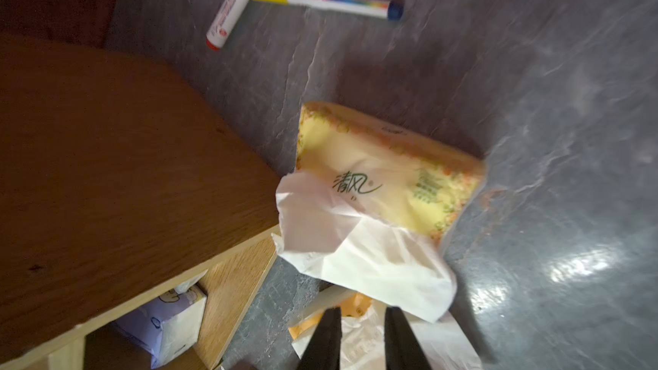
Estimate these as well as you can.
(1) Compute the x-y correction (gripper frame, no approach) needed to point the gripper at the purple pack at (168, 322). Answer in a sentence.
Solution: Aligning the claw with the purple pack at (168, 322) in the gripper frame takes 8.8 in left and 7.3 in down.
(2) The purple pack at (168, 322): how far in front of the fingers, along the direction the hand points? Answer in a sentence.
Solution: Moving straight along its axis, the tool tip reaches the level of the purple pack at (168, 322) after 5.1 in.
